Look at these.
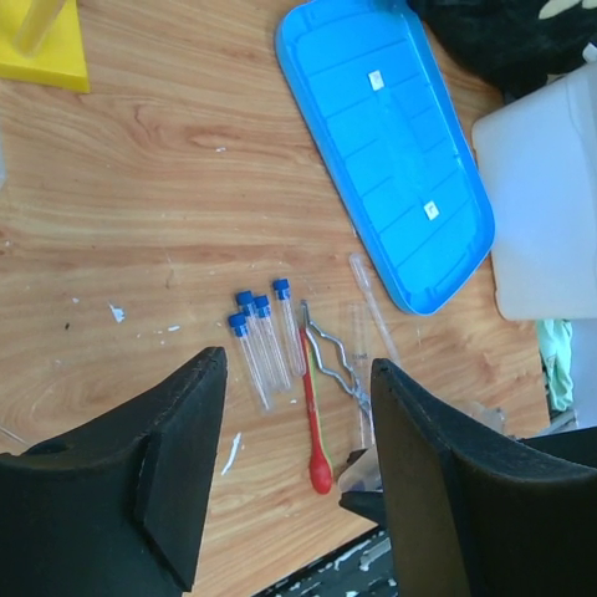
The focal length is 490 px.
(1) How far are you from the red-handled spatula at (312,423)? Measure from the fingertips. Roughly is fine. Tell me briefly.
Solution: 29 cm.
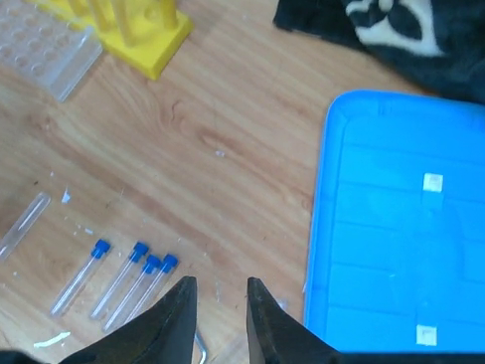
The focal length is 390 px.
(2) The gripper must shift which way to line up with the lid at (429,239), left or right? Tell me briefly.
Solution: Hmm, right.
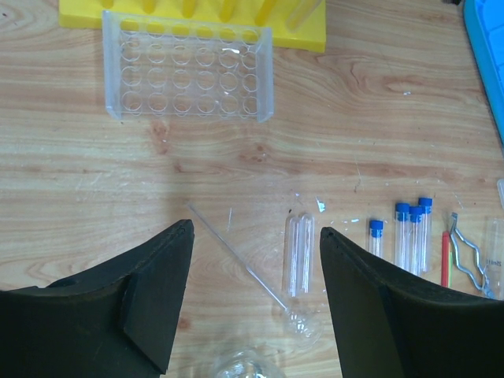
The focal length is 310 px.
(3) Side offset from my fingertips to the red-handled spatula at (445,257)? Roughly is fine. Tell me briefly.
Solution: Around 22 cm to the right.
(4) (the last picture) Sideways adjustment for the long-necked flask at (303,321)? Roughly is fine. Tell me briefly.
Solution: My estimate is 5 cm to the right.
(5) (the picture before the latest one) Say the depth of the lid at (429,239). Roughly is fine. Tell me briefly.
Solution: It's 39 cm away.
